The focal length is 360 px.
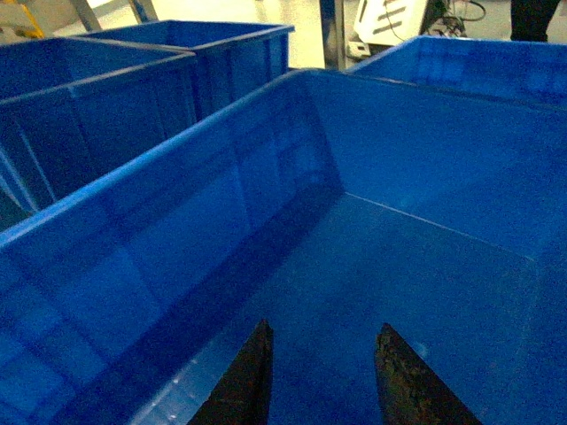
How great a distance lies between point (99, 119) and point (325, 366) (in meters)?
0.446

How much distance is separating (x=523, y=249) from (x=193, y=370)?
0.347 m

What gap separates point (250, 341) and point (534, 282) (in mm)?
357

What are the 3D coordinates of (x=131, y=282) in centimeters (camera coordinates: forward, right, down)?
(30.1, -13.3, 5.3)

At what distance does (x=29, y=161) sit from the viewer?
1.502 ft

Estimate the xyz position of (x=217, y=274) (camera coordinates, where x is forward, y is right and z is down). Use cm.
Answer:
(39.1, -7.8, 6.0)

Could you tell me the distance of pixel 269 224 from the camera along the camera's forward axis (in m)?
0.444

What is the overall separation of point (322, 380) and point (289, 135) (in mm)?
262

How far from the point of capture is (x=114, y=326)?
0.993ft

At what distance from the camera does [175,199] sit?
1.019 ft

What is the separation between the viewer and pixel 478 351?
1.006 ft

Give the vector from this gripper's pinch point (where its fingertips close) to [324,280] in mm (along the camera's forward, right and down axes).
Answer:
(278, 29, 41)

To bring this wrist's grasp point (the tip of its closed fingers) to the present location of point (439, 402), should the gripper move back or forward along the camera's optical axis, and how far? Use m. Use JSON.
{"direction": "back", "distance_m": 0.033}

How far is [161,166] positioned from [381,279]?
240 mm

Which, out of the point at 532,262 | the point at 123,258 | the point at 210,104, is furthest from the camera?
the point at 210,104

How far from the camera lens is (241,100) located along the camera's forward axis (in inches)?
13.54

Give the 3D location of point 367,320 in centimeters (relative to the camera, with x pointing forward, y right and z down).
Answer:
(33.9, 7.5, 9.6)

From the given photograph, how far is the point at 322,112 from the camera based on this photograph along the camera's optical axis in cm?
43.4

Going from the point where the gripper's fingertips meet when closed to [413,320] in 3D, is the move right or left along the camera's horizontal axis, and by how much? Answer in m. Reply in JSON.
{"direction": "right", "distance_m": 0.108}

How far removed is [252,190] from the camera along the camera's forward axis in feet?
1.306

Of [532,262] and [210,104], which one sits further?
[210,104]

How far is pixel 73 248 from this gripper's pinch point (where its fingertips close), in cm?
21.8

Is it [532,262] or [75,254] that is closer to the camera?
[75,254]

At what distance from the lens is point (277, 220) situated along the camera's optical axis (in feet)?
1.466

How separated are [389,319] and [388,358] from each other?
270 millimetres

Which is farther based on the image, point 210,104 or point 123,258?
point 210,104

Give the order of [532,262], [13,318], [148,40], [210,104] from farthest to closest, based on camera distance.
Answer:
[148,40]
[210,104]
[532,262]
[13,318]
